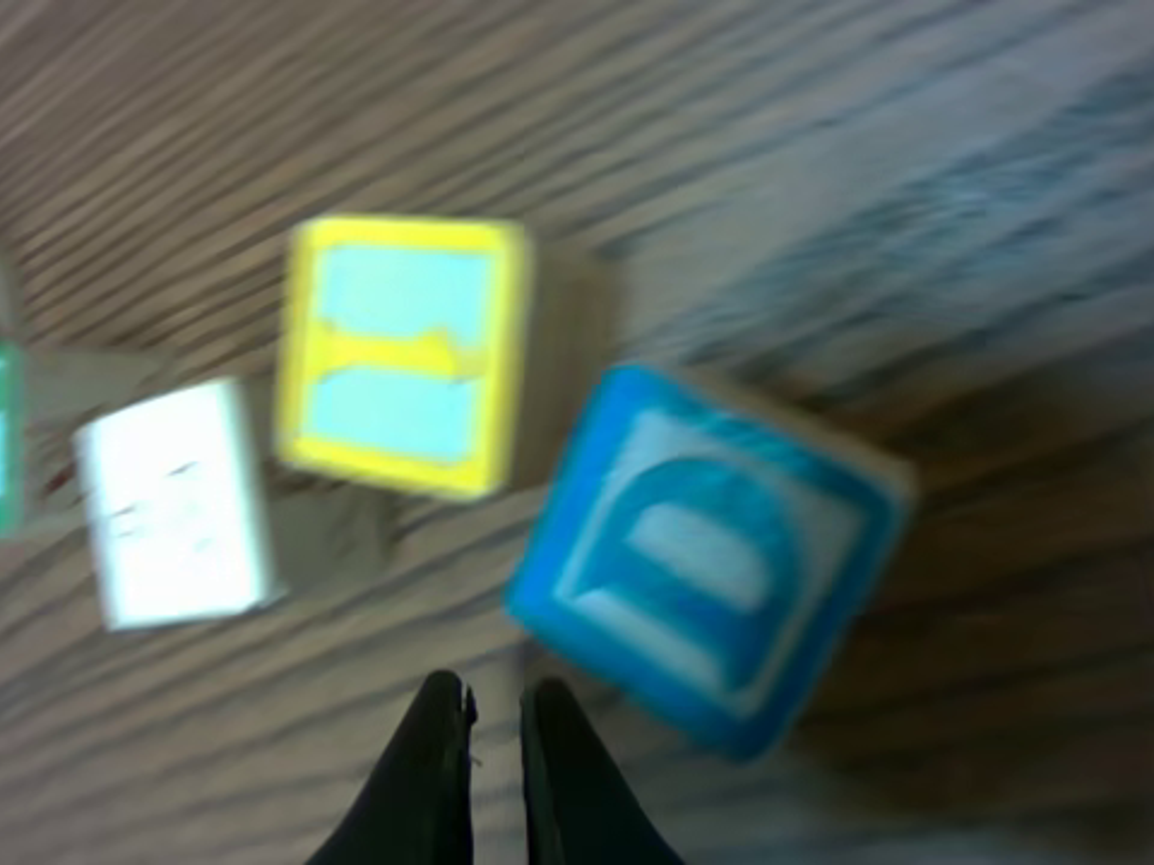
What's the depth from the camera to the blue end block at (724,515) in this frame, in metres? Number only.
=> 0.073
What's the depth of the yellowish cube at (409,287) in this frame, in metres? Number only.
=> 0.086
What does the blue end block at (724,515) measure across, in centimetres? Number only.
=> 3.0
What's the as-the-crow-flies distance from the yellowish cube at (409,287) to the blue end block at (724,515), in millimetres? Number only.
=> 42
